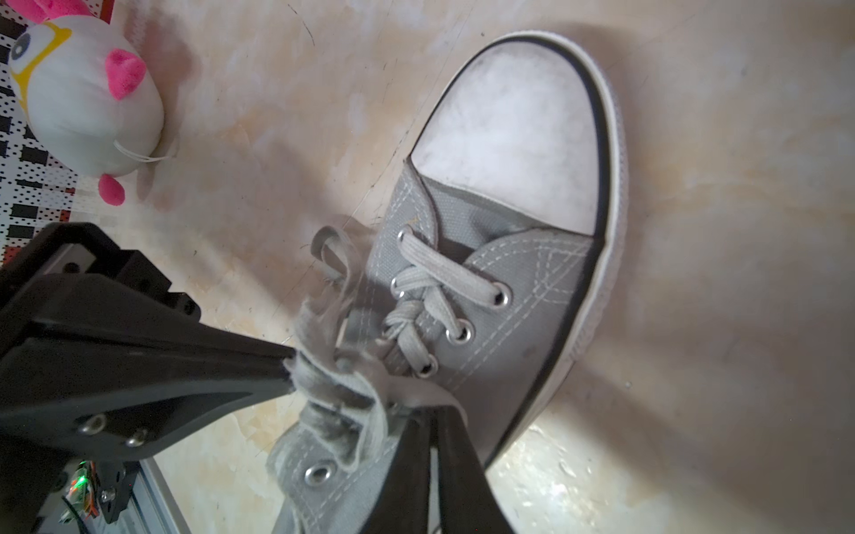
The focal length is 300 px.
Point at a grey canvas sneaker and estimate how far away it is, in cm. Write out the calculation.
Location: (470, 306)
Endpoints: (283, 490), (617, 106)
Apparent span = √((617 − 283)² + (490 − 106)²) = 509 px
True span ≈ 15.7 cm
Distance from the camera = focal length × true span / apparent span = 300 × 15.7 / 509 = 9.3 cm
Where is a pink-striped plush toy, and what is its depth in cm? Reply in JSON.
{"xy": [84, 87], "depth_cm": 23.7}
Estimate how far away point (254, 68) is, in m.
0.233
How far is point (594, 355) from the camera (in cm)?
11.7
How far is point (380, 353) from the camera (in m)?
0.103
